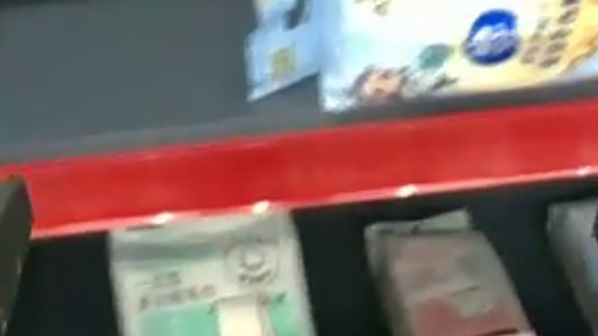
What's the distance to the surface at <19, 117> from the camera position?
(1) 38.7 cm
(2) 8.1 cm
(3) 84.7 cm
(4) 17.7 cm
1

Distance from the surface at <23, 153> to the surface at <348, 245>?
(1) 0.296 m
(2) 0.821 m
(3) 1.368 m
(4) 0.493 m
4

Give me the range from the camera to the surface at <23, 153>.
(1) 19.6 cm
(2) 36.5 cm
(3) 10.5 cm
2

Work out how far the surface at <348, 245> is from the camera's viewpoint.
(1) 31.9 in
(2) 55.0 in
1

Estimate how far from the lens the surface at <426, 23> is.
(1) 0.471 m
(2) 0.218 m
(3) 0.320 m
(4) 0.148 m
3

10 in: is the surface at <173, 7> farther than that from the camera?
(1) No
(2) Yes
2

